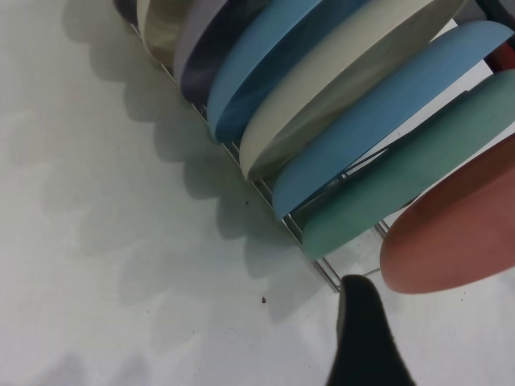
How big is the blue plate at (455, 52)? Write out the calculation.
Real size ≈ 16.4 cm
Opposite edges: (273, 198), (492, 22)
Size in pixels = sqrt((492 - 273)^2 + (198 - 22)^2) = 281 px
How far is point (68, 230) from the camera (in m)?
0.309
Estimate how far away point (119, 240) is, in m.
0.322
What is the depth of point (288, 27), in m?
0.254
